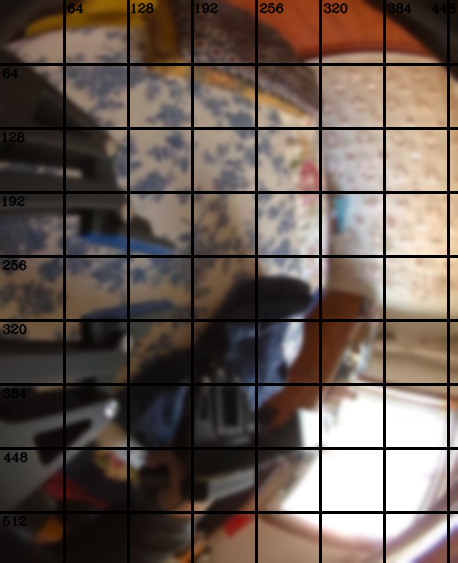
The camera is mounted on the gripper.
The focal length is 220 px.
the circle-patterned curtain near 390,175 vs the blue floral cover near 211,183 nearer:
the blue floral cover
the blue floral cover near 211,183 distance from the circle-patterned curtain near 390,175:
191.2 cm
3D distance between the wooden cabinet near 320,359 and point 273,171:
151.1 cm
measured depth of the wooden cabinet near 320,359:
144.5 cm
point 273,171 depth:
32.1 cm
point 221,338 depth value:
24.8 cm
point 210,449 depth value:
14.2 cm
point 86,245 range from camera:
15.3 cm
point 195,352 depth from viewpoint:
24.3 cm
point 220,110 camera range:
21.9 cm
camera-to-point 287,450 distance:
10.8 cm
